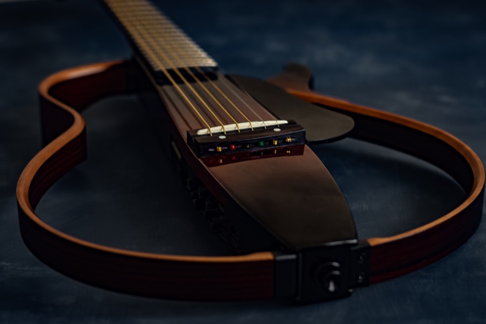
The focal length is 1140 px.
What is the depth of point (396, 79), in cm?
131.5
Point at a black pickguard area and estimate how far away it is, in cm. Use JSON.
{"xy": [297, 111], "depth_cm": 105.7}
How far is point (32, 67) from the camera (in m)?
1.366
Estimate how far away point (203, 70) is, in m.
1.121
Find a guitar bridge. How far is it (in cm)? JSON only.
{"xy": [247, 140], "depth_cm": 94.8}
